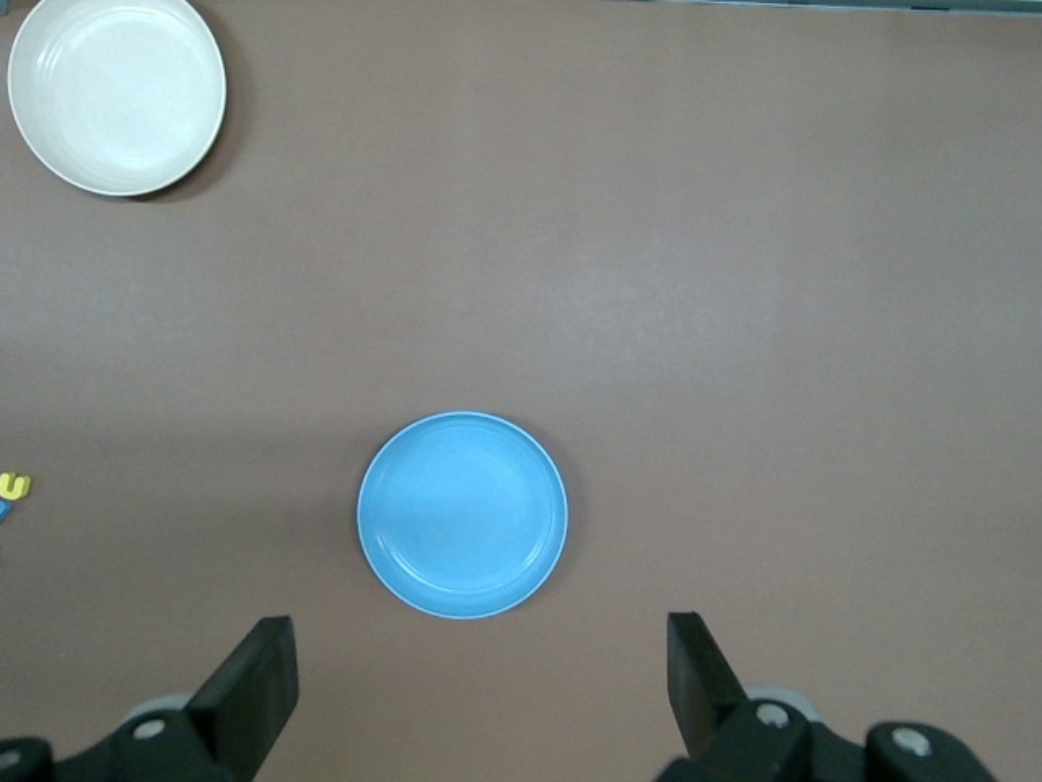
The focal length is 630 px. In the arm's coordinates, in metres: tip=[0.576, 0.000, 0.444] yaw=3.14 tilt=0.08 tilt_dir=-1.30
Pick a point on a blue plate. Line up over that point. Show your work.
Blue plate: at (461, 497)
Where the gripper would land: (519, 439)
Error right in the image ≈ -0.057 m
Error up in the image ≈ -0.056 m
Image right, in the arm's axes = (cos(yaw), sin(yaw)) = (cos(3.14), sin(3.14)) = (-1.000, 0.002)
Image up, in the arm's axes = (-sin(yaw), cos(yaw)) = (-0.002, -1.000)
Move = error right × image right + error up × image up = -0.057 × (-1.000, 0.002) + (-0.056) × (-0.002, -1.000) = (0.057, 0.056) m
Target = tip + move = (0.576, 0.000) + (0.057, 0.056) = (0.633, 0.056) m
Distance to move = √(0.057² + 0.056²) = 0.080 m
Already lined up (within 0.02 m)? 0.080 ≥ 0.02, so no
